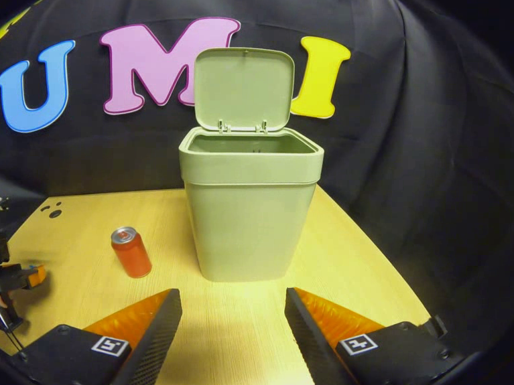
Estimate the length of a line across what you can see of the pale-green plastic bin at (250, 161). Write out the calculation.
Actual size ≈ 18.6 cm
Opposite edges: (180, 164), (322, 164)
Apparent size = 322 - 180 = 142 px
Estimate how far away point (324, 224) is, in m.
0.564
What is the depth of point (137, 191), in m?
0.703
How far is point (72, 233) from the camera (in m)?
0.512
